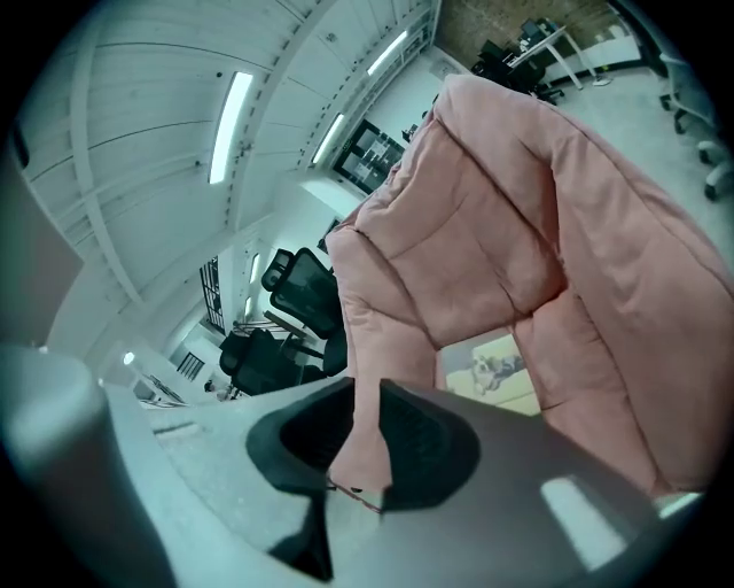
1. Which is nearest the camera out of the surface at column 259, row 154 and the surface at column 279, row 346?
the surface at column 279, row 346
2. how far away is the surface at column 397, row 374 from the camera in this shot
36.9 centimetres
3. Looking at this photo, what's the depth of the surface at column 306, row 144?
306.9 centimetres
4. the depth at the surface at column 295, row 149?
286.6 centimetres
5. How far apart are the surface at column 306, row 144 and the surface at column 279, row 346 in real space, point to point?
429.9 centimetres
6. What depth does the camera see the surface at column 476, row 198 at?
32.6 centimetres
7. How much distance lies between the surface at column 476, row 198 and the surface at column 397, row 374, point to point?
44.0 centimetres
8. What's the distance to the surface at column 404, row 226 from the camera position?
44.1 centimetres
